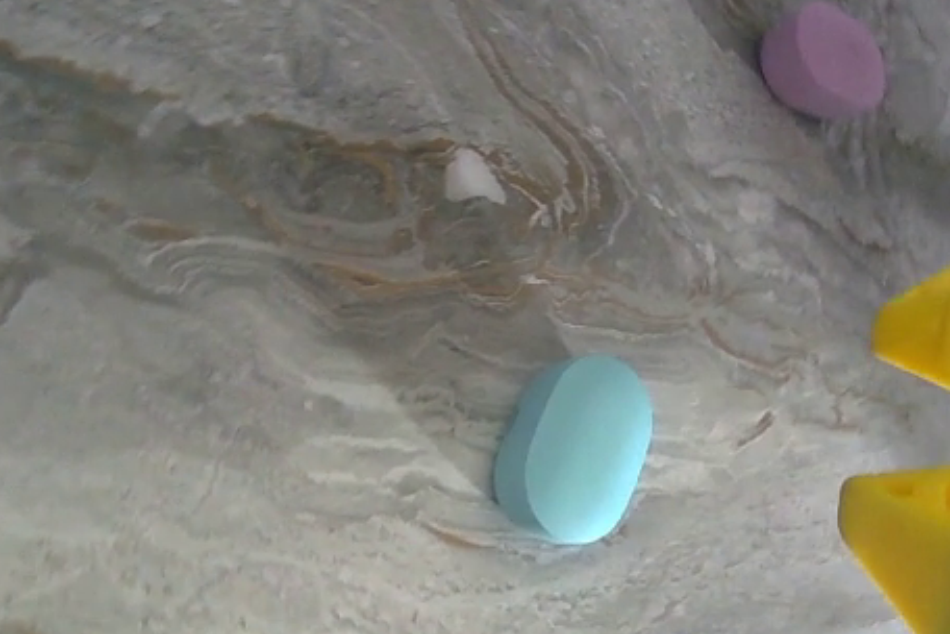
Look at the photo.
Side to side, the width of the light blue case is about 42 millimeters.
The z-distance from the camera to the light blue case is 247 millimeters.
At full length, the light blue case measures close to 61 millimeters.
